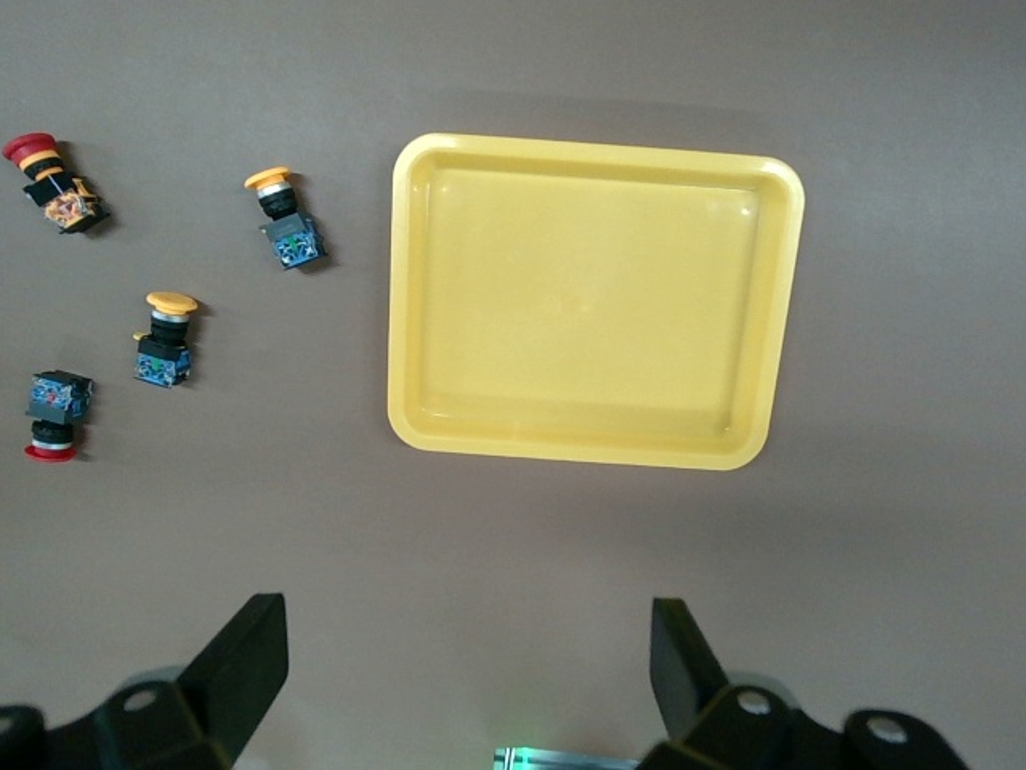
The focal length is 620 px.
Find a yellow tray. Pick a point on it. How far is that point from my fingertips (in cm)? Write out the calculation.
Where the fingertips would meet: pixel (476, 613), depth ≈ 16.4 cm
Yellow tray: pixel (593, 297), depth ≈ 54.4 cm
Ahead = object depth − fingertip depth = 54.4 − 16.4 = 38.0 cm
Right of the fingertips ≈ 7.8 cm
Down from the fingertips ≈ -13.8 cm
Straight-line distance = √(ahead² + right² + down²) = √(38.0² + 7.8² + (-13.8)²) = 41.2 cm
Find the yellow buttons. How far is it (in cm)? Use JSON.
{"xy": [165, 337], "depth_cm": 53.3}
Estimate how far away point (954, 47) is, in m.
0.493
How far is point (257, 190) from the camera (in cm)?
50.5
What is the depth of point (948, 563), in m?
0.595
